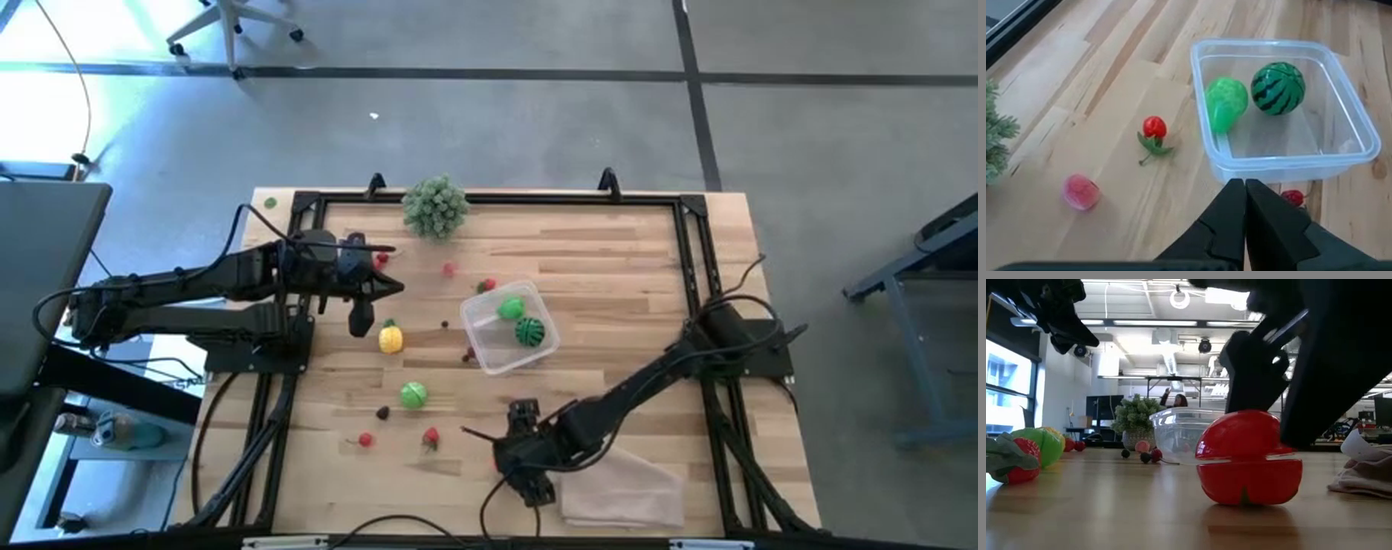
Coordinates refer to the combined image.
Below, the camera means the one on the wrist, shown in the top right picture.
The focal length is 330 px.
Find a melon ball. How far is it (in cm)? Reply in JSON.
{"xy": [1278, 87], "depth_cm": 35.7}
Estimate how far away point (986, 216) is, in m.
0.281
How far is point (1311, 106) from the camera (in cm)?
42.3
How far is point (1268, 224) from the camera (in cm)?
7.4
